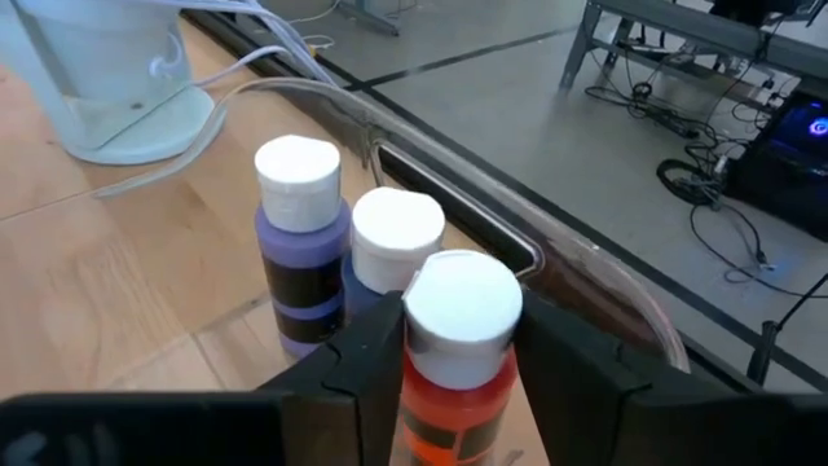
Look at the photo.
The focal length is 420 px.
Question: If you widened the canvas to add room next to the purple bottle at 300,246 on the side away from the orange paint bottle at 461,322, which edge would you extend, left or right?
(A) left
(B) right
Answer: (A) left

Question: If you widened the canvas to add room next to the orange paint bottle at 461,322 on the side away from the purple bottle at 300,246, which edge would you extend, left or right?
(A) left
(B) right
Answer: (B) right

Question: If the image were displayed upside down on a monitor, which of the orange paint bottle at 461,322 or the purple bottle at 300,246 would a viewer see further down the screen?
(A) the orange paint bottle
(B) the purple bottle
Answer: (B) the purple bottle

